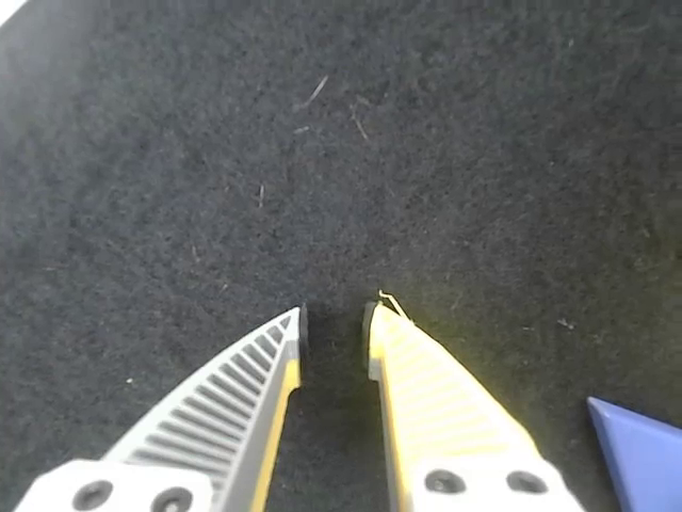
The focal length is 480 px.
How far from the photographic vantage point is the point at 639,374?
0.398 feet

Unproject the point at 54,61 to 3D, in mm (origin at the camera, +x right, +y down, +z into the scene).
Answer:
(-58, -40, 102)

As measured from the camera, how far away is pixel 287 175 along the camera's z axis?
10.9cm

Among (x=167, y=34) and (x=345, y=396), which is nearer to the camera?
(x=167, y=34)

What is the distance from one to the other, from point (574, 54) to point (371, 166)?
0.157 ft

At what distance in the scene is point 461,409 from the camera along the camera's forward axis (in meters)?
0.084

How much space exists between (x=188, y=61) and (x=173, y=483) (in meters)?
0.080

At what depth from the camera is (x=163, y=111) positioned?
4.14 inches

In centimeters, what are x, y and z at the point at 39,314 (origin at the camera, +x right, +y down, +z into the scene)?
(-7.0, 1.6, 11.9)

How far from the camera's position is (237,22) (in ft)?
0.329

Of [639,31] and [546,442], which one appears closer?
[639,31]

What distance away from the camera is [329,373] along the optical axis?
0.401 ft

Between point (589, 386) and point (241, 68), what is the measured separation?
0.369 ft

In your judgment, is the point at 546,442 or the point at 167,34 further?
the point at 546,442

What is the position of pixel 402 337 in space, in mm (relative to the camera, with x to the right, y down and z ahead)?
(16, 19, 104)

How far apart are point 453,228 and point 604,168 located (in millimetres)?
35

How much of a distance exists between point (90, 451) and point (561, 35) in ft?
0.493

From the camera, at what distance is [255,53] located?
0.334 ft

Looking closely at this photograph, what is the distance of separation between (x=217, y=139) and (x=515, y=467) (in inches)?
3.31

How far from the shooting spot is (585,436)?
0.125 metres

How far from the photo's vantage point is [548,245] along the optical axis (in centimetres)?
11.3
